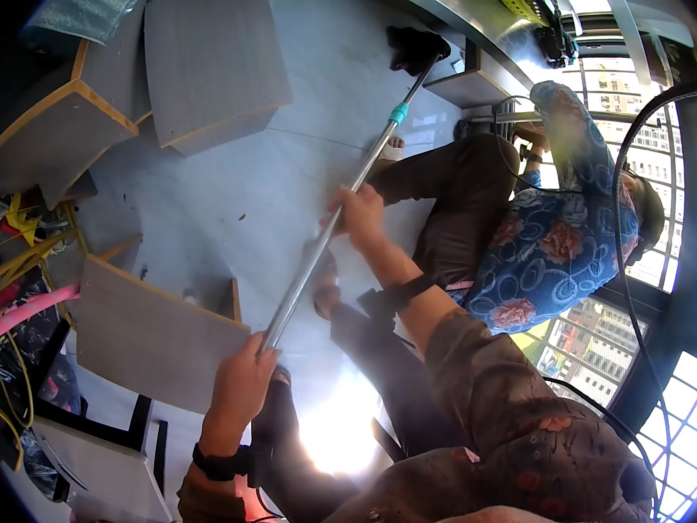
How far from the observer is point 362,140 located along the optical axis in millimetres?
763

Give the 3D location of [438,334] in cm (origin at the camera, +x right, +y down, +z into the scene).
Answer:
(11.3, 9.1, 31.5)

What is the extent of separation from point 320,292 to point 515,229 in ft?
1.846

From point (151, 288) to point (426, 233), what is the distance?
21.46 inches

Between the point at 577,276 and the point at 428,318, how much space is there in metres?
0.324

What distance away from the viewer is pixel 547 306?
1.366ft

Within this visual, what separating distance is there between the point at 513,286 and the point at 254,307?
2.279 ft

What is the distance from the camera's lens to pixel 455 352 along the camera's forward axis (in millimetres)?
290

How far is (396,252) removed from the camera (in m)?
0.356

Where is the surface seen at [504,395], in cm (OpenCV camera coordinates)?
(13.8, 11.9, 18.7)

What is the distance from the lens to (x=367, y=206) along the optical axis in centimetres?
38.5

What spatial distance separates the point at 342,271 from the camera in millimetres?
810

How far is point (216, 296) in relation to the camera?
716 mm

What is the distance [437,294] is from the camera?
0.345 m

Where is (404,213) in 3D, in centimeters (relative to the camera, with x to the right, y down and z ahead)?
(19.6, -17.1, 92.8)

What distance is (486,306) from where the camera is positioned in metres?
0.489

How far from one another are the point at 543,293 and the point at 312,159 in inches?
26.59

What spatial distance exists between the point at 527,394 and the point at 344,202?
1.166 ft
